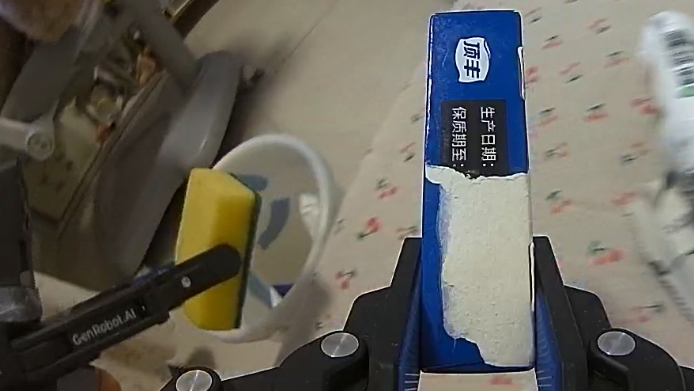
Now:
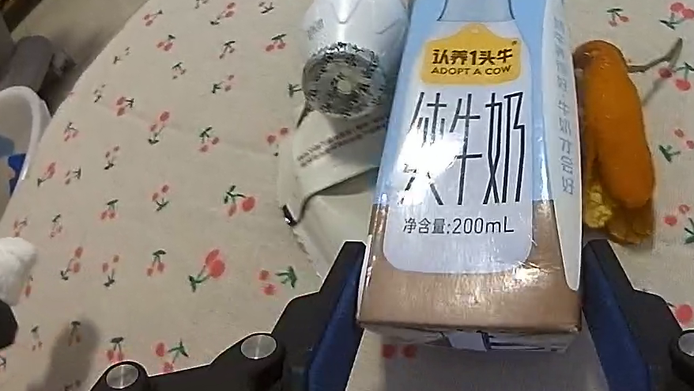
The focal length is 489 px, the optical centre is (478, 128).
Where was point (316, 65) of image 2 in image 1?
[693, 174]
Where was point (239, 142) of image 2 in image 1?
[588, 204]
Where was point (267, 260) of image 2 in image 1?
[637, 297]
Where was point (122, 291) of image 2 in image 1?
hidden
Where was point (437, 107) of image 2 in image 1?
out of view
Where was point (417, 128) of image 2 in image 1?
out of view
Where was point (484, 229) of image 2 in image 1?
out of view
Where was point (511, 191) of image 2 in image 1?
out of view
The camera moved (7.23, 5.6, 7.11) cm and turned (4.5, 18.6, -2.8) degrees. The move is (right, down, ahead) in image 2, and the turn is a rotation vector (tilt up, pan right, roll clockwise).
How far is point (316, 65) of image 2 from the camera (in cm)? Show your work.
In image 1: (693, 174)
Lens distortion: too large to triangulate
Estimated depth ≈ 13.5 cm
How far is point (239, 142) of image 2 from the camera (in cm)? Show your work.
In image 1: (588, 204)
Lens distortion: too large to triangulate
Estimated depth ≈ 18.5 cm
